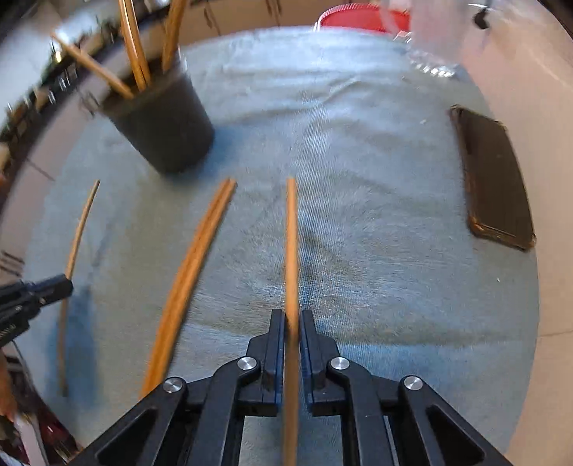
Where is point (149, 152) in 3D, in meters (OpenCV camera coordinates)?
(-0.116, -0.071, 0.171)

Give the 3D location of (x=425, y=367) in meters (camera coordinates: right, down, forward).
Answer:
(0.090, 0.084, 0.116)

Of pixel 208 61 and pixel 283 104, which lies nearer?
pixel 283 104

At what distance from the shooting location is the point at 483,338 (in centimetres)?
11.3

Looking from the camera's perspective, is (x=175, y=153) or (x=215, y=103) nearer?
(x=175, y=153)

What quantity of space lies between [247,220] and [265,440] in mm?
158

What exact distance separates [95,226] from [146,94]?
0.566 feet

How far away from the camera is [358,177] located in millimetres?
178

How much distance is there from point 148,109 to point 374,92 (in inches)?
8.78

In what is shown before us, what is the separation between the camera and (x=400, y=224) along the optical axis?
15.8 centimetres

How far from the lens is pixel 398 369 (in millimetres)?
119

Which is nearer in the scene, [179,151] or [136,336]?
[136,336]

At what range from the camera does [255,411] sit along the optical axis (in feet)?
0.191

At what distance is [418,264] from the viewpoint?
0.144 metres

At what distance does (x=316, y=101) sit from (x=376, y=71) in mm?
110

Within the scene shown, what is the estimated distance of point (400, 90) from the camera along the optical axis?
21.9 centimetres

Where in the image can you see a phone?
[493, 180]

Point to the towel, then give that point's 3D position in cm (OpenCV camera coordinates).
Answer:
(369,219), at (5.9, -1.0, 16.3)

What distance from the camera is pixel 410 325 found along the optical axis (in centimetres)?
12.9
